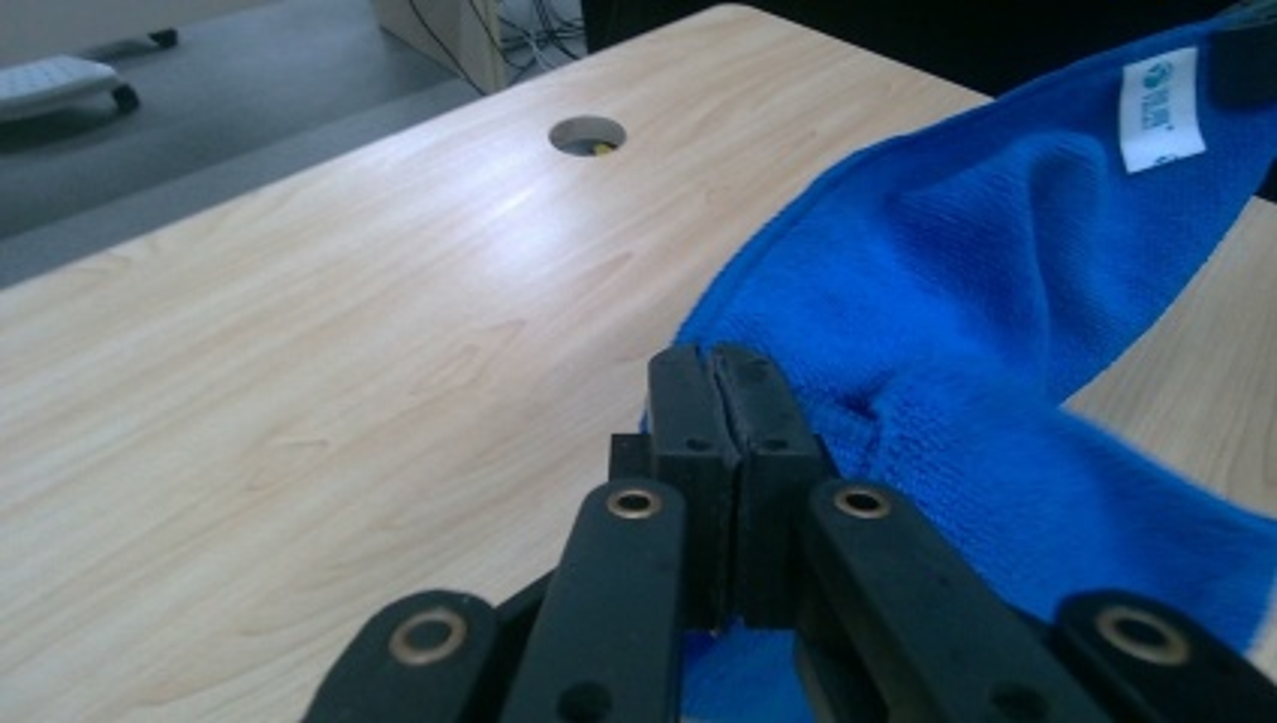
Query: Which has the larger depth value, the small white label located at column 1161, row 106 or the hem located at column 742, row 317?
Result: the small white label
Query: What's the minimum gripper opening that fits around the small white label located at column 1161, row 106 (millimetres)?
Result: Around 22 millimetres, I'd say.
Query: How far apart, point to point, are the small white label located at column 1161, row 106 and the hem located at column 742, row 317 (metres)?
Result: Best guess: 0.153 metres.
